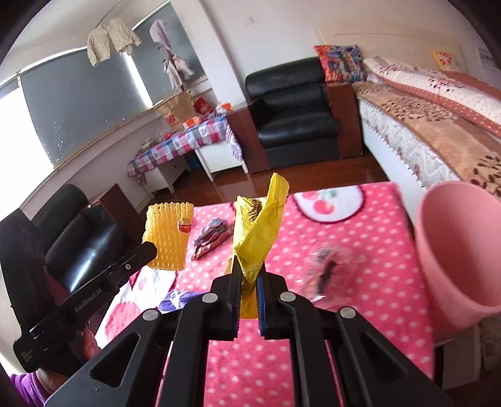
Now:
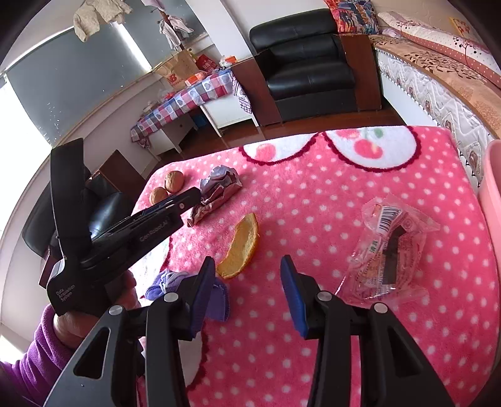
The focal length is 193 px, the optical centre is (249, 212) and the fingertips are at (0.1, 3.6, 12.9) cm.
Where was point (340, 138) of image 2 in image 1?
[304, 199]
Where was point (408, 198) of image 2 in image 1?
[347, 241]
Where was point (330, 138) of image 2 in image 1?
[296, 200]
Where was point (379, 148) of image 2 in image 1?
[331, 206]
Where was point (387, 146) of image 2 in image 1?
[338, 204]
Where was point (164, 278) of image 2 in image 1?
[174, 295]
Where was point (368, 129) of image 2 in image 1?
[326, 191]
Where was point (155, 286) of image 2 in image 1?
[166, 300]
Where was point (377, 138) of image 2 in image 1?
[331, 198]
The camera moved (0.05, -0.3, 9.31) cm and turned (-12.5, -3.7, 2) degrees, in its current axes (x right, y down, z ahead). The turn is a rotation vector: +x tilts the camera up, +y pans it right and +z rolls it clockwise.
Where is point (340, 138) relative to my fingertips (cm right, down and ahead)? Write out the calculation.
Same point in image 1: (304, 199)
Lens distortion: too large to triangulate
Depth: about 20.1 cm
Right of the camera: about 11.0 cm
Down from the camera: about -8.9 cm
Offset = (right, down, depth) - fingertips = (11.0, -8.9, 20.1) - (0.1, 3.6, 12.9) = (10.9, -12.5, 7.2) cm
Would the fingertips close on that exact spot? no
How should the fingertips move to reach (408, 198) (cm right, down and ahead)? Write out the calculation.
Same point in image 1: (347, 241)
Lens distortion: too large to triangulate
Depth: about 13.3 cm
Right of the camera: about 14.7 cm
Down from the camera: about -1.3 cm
Offset = (right, down, depth) - fingertips = (14.7, -1.3, 13.3) - (0.1, 3.6, 12.9) = (14.6, -4.9, 0.4) cm
Would the fingertips close on that exact spot? no
